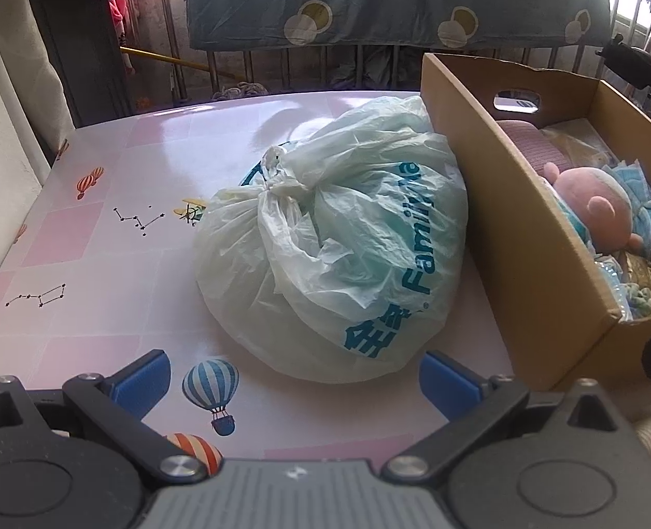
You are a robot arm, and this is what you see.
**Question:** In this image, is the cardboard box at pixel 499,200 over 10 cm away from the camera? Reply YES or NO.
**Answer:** YES.

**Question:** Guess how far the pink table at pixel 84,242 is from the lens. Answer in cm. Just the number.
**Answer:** 37.1

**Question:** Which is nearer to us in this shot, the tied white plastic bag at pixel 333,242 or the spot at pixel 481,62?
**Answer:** tied white plastic bag at pixel 333,242

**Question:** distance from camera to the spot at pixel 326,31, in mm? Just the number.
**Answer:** 1266

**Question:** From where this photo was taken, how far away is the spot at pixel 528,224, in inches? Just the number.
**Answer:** 9.0

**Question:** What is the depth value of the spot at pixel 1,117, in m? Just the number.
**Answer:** 0.339

